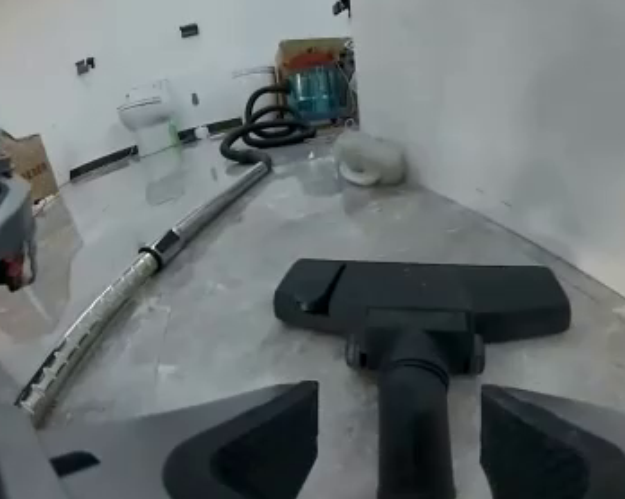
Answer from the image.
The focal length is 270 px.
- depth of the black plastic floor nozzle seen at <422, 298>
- Approximately 7.6 in
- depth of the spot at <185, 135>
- Approximately 89.7 in
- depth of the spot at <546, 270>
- Approximately 7.3 in
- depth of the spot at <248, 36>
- Approximately 88.9 in
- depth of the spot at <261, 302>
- Approximately 11.4 in
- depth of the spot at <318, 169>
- Approximately 27.4 in
